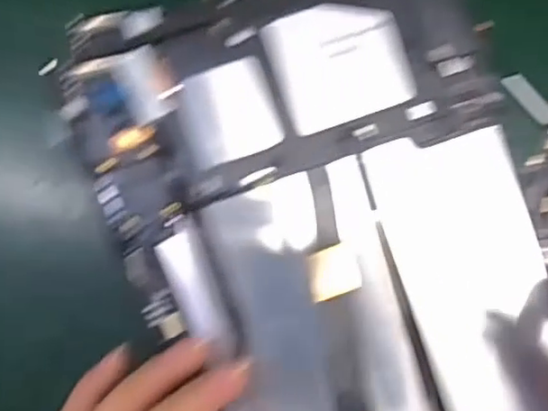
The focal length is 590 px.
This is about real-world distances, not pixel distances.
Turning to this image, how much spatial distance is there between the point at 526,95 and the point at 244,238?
18.0 cm

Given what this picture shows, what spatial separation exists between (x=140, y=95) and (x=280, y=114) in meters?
0.049

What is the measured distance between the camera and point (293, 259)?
218mm

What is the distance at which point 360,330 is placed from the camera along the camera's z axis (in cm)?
21.5

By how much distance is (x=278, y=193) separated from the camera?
21.9cm

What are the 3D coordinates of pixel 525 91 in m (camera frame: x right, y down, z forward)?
(0.131, -0.059, 0.306)

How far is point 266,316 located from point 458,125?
10.1 cm

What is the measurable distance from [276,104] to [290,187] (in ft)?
0.098

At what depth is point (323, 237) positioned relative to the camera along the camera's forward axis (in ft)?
0.718

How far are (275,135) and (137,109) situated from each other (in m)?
0.048

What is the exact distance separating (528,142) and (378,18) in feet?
0.415

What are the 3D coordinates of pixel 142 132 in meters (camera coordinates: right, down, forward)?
(-0.044, -0.024, 0.219)

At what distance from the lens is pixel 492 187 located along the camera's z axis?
0.728ft

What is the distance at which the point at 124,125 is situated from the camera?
222 mm

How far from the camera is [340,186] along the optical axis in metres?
0.219

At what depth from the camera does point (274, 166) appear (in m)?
0.219

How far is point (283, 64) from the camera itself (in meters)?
0.223

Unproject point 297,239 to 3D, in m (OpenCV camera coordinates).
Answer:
(0.010, 0.013, 0.219)
